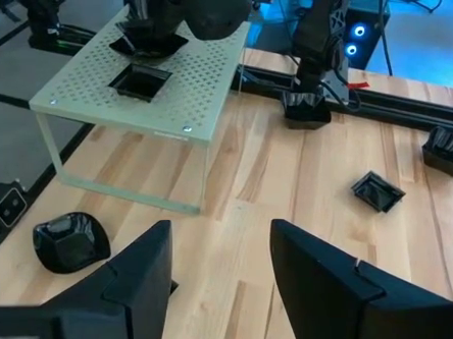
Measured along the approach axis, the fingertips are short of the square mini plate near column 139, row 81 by 34.6 cm.
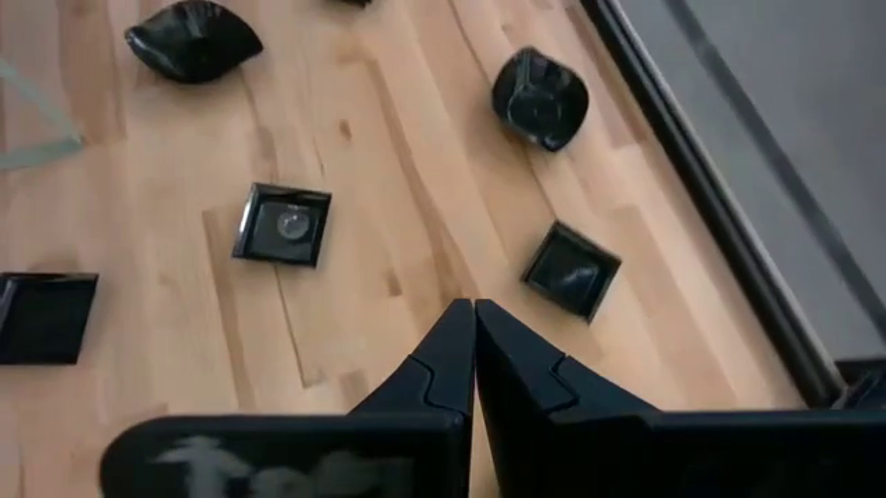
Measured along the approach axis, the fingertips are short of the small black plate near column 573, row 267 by 23.3 cm.
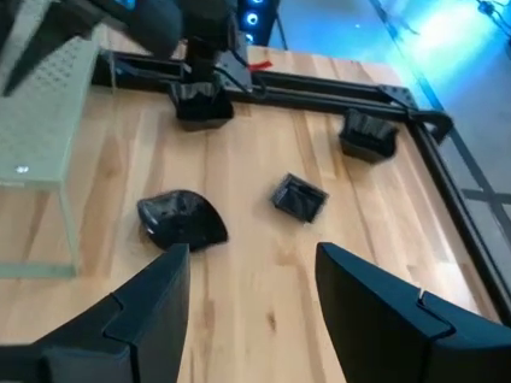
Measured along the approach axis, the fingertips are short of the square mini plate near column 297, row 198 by 38.0 cm.
